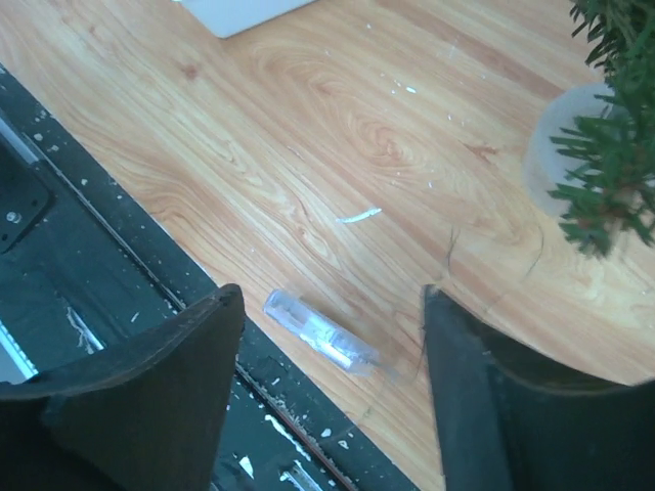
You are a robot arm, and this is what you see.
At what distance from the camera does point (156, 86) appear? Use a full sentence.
The estimated depth of point (156, 86) from the camera is 402 mm.

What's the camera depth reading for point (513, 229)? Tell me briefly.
Point (513, 229) is at a depth of 293 mm.

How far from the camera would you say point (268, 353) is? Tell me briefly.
The distance from the camera to point (268, 353) is 326 mm.

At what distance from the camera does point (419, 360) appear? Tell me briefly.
Point (419, 360) has a depth from the camera of 293 mm.

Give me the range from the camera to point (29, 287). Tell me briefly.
The depth at point (29, 287) is 389 mm.

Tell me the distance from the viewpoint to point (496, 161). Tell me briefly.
Point (496, 161) lies at roughly 306 mm from the camera.

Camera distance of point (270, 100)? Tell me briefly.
The camera is separated from point (270, 100) by 366 mm.

